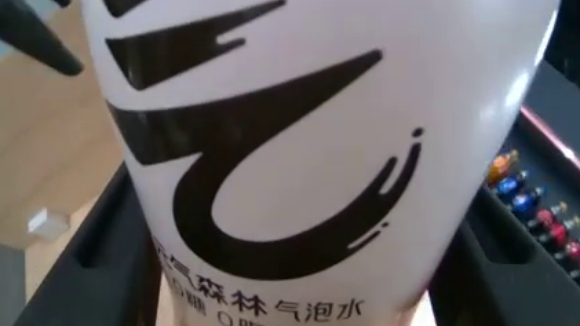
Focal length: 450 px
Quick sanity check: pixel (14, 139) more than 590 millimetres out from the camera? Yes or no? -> Yes
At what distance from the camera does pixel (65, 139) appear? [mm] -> 1169 millimetres
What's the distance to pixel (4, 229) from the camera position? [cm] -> 131.9 centimetres
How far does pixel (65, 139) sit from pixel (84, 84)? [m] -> 0.188 metres
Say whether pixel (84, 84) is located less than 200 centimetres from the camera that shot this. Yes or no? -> Yes
